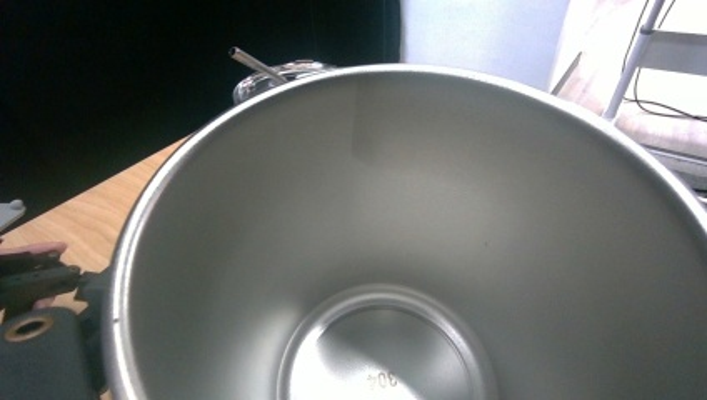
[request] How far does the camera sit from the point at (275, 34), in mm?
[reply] Roughly 1396 mm.
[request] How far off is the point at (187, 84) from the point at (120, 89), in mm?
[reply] My estimate is 206 mm.
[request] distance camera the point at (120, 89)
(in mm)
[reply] Roughly 1042 mm from the viewpoint.
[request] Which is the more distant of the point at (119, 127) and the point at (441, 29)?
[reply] I'd go with the point at (441, 29).
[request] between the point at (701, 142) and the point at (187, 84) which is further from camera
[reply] The farther one is the point at (701, 142).
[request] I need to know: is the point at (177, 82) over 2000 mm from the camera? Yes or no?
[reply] No
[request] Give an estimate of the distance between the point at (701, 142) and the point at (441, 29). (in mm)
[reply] It's about 1226 mm.
